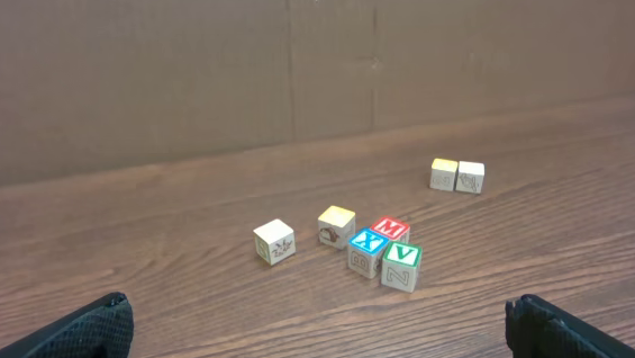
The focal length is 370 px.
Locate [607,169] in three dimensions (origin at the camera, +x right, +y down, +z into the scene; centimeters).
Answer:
(41.0, -1.4, 51.1)

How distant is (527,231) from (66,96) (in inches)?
25.08

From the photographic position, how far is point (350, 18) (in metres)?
0.59

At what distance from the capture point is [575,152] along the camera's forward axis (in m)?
0.56

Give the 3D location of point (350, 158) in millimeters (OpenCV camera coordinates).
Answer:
(51, -33, 578)

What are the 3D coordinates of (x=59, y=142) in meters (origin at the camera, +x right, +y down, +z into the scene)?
(-0.397, -0.056, 0.556)

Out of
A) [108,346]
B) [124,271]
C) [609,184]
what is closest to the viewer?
[108,346]

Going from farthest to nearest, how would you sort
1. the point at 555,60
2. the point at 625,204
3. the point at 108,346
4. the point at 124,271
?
the point at 555,60
the point at 625,204
the point at 124,271
the point at 108,346

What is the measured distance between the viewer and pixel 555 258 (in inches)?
14.02

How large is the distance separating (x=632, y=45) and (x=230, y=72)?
32.85 inches

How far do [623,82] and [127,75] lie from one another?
1.00 m

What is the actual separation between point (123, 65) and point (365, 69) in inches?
14.97

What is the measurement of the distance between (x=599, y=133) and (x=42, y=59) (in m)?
0.88

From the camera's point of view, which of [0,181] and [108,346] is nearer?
[108,346]

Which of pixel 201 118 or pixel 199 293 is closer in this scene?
pixel 199 293

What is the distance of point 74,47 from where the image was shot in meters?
0.51

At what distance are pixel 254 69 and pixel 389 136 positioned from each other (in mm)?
256

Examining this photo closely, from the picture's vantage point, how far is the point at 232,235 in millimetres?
409

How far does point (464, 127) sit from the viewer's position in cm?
67.1

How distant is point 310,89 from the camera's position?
2.026 ft

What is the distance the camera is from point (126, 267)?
0.37m

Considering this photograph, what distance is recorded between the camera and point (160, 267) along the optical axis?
36.8 centimetres

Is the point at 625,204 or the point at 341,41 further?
the point at 341,41
